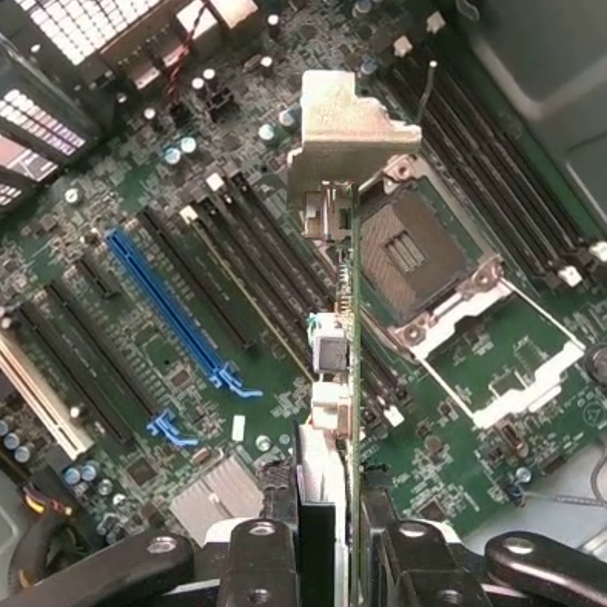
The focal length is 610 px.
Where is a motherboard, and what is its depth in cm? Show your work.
Position in the image: (133, 321)
Endpoints: (75, 494), (519, 125)
Size in the image = sqrt((519 - 75)^2 + (494 - 125)^2) = 577 px
True size: about 30.5 cm
Depth = focal length * true size / size in the image = 610 * 30.5 / 577 = 32.2 cm
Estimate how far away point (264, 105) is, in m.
0.317
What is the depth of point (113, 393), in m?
0.322
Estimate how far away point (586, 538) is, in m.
0.343
